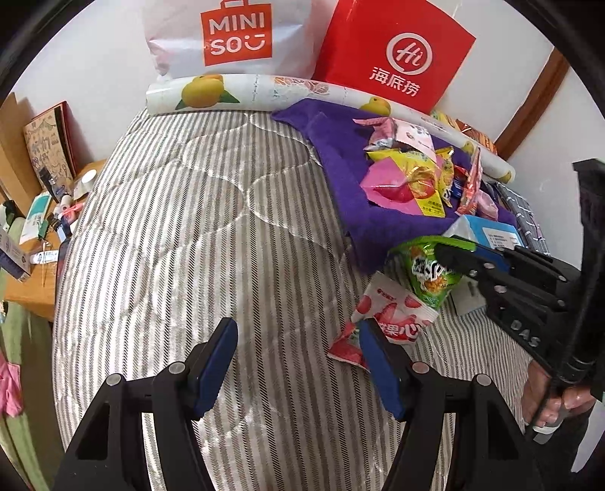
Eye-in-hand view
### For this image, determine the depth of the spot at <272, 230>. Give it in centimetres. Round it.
The depth is 19 cm.

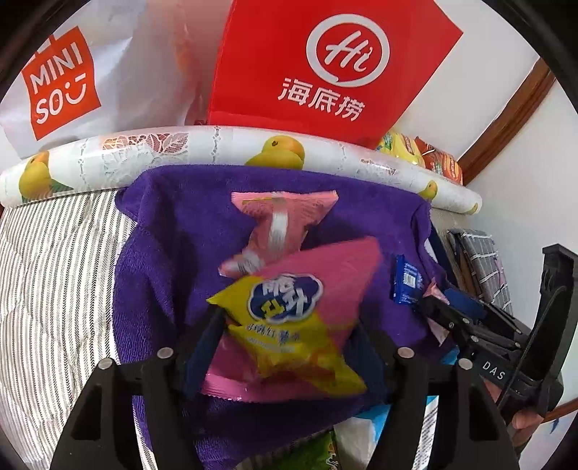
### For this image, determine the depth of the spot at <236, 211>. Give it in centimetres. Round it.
The depth is 18 cm.

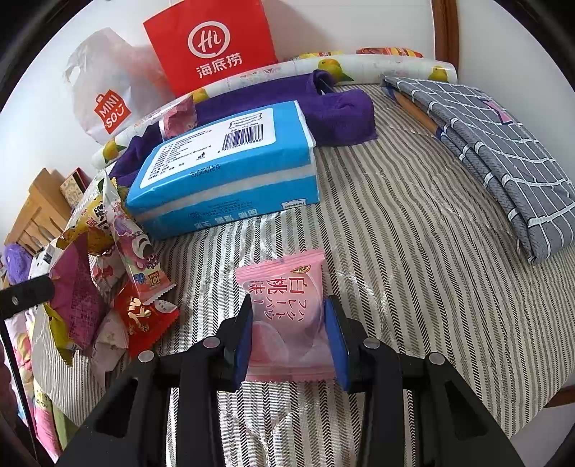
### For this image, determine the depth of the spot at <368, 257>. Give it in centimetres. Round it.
The depth is 14 cm.

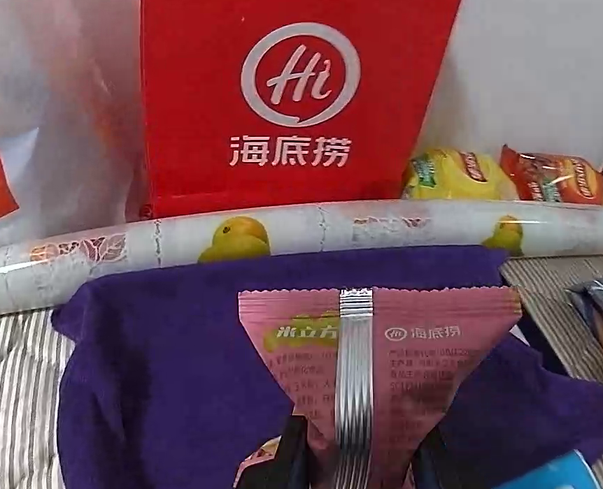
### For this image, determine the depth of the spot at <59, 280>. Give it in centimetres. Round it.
The depth is 28 cm.

